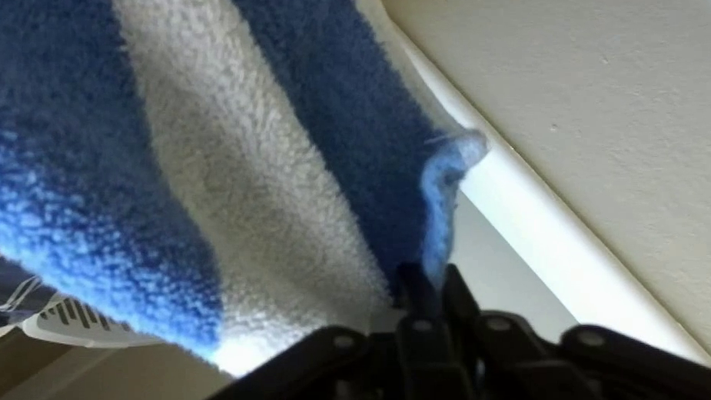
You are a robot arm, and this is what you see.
how far is it the point at (x=274, y=321) to the point at (x=531, y=72)
[1] 31 inches
[2] 17 inches
[3] 58 inches
1
Distance from camera: which is greater, the point at (x=274, y=321) or the point at (x=627, y=17)?
[1] the point at (x=627, y=17)
[2] the point at (x=274, y=321)
1
the point at (x=337, y=271) or the point at (x=624, y=78) nearer to camera
[1] the point at (x=337, y=271)
[2] the point at (x=624, y=78)
1
What's the straight distance from the point at (x=519, y=38) over to the point at (x=627, y=17)?
[1] 6 inches
[2] 3 inches
1
Measure how far the point at (x=685, y=132) and the point at (x=337, y=271) are from each other.
[1] 31 inches
[2] 52 inches
1
